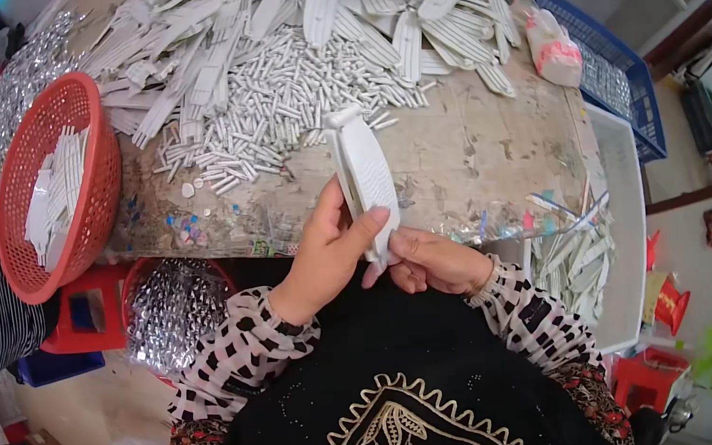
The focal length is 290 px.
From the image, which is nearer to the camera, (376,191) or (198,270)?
(376,191)

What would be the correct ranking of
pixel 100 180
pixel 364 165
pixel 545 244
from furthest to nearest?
pixel 545 244 > pixel 100 180 > pixel 364 165

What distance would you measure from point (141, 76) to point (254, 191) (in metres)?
0.263

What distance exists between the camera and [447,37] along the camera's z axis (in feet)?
1.310

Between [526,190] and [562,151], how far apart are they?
12.8 cm

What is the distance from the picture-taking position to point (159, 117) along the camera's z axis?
13.76 inches

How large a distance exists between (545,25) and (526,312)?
53.7 cm

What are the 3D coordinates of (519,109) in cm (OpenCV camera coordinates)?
(28.8, -19.3, 42.6)

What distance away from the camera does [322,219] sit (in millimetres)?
251

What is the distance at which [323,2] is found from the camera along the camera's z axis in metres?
0.376

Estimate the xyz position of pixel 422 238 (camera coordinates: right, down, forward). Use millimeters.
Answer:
(75, 19, 324)

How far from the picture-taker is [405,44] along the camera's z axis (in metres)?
0.407

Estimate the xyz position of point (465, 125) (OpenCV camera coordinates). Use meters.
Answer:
(0.170, -0.149, 0.416)

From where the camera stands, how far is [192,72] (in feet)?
1.170

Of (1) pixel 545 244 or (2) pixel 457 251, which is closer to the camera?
(2) pixel 457 251

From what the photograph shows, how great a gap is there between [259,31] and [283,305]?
0.404 m

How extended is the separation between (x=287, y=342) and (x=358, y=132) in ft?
0.655

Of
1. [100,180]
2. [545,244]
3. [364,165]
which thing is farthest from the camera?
[545,244]

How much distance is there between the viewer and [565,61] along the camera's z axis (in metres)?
0.368

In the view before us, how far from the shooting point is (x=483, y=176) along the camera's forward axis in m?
0.402

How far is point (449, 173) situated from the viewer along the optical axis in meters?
0.399

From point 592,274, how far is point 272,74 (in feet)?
3.791

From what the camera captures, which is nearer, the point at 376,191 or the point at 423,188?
the point at 376,191
